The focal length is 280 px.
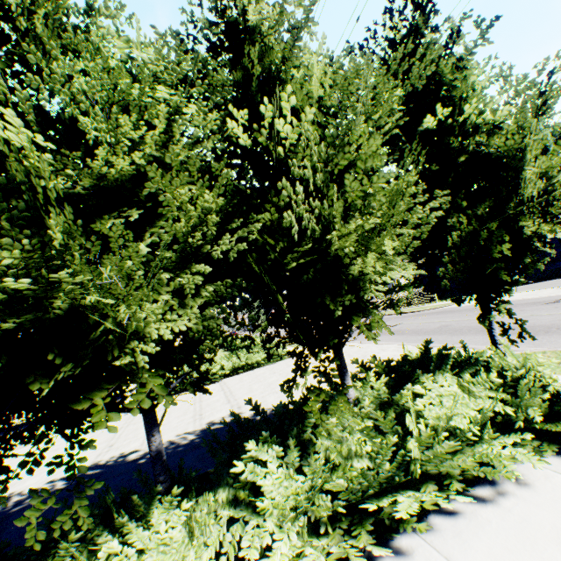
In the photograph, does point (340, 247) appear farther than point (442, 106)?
No

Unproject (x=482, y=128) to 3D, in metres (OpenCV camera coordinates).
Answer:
(2.68, -2.02, 3.72)

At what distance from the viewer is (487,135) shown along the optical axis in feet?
13.0

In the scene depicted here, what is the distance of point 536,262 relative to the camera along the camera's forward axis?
455 centimetres

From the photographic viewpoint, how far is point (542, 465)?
3.05m

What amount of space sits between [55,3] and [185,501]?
16.5 ft

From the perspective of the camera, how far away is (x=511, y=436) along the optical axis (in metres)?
3.65

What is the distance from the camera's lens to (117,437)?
9.34m

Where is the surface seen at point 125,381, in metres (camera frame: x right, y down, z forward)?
(-1.36, 0.89, 2.47)

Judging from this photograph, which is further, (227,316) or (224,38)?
(224,38)

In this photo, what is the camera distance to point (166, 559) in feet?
8.75

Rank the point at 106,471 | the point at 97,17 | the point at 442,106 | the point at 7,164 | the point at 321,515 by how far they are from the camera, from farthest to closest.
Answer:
the point at 106,471, the point at 442,106, the point at 97,17, the point at 321,515, the point at 7,164

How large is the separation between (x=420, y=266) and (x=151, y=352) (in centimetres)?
501

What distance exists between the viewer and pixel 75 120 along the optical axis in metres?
3.31

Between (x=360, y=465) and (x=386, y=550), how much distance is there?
681 millimetres

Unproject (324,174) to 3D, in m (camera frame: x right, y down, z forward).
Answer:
(0.46, -1.10, 2.92)

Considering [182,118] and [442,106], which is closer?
[182,118]

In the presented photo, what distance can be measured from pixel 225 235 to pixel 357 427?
112 inches

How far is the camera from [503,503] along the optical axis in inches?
116

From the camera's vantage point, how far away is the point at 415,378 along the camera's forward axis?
4.11m

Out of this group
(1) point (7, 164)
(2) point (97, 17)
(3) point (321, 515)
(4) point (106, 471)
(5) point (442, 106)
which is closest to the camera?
(1) point (7, 164)

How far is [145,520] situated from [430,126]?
624cm

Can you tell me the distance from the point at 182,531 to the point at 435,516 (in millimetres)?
2659
